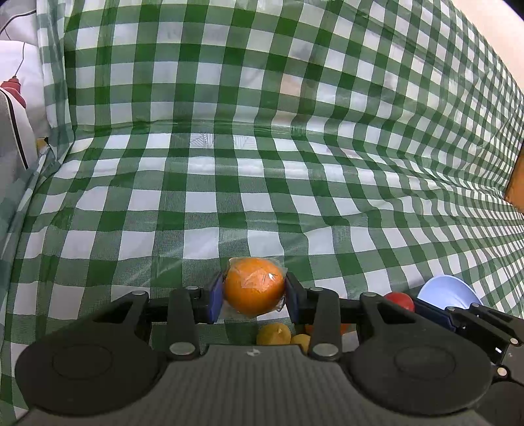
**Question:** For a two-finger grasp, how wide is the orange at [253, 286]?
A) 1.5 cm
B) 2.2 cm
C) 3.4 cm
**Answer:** C

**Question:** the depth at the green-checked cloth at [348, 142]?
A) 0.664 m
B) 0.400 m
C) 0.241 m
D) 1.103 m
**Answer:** B

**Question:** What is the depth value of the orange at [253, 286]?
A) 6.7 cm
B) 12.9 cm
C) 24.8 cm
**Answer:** B

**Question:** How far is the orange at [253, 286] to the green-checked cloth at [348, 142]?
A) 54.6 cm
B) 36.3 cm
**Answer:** B

